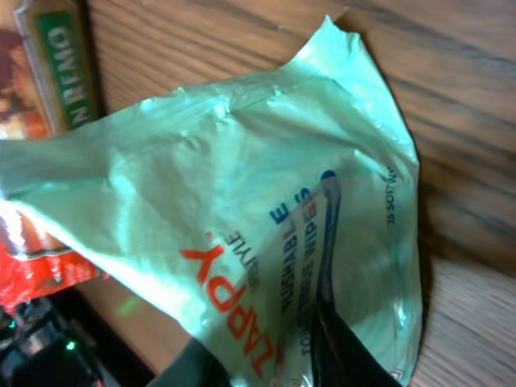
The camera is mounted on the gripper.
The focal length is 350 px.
Robot, how far are your fingertips from the teal packet? (Unit: centimetres) 4.2
